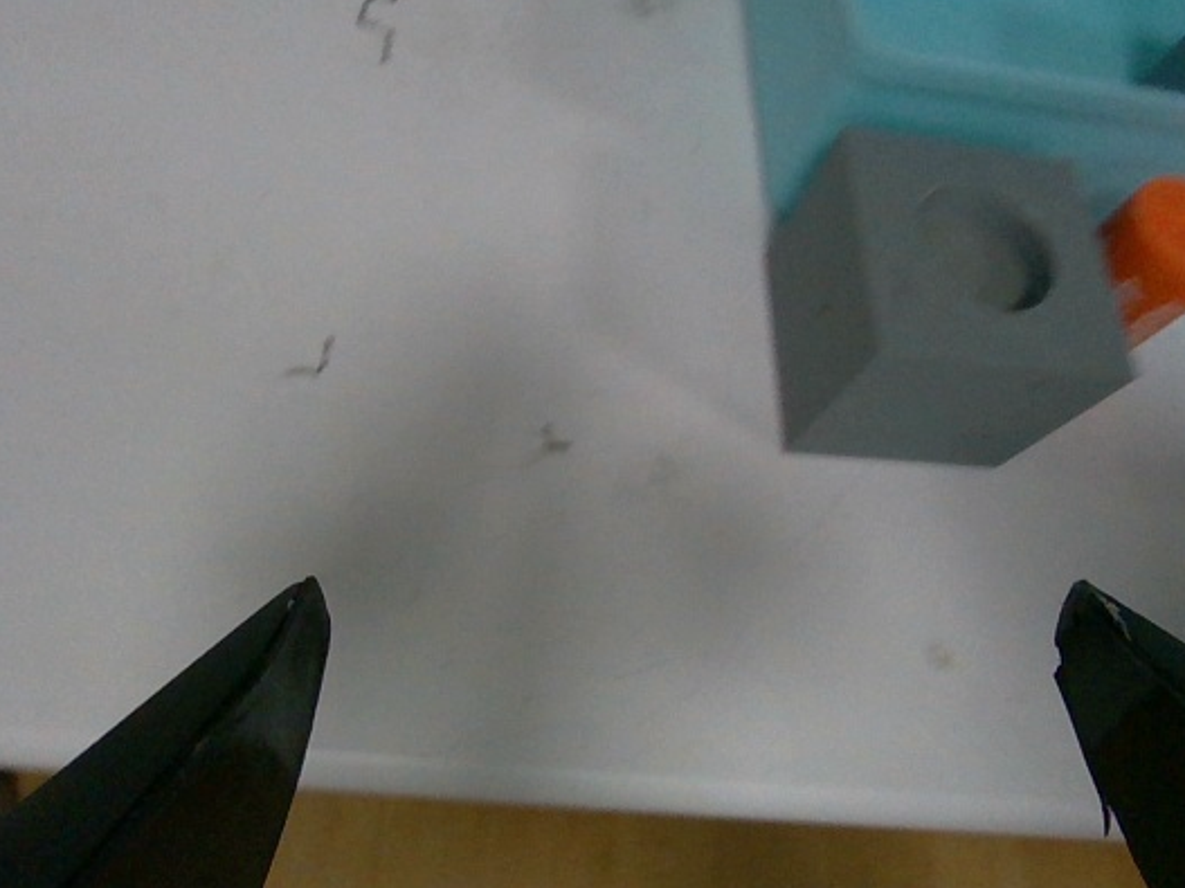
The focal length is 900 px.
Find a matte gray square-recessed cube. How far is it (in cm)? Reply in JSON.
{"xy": [945, 315], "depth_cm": 27.9}
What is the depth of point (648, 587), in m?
0.309
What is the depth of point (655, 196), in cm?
38.4
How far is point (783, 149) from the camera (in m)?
0.364
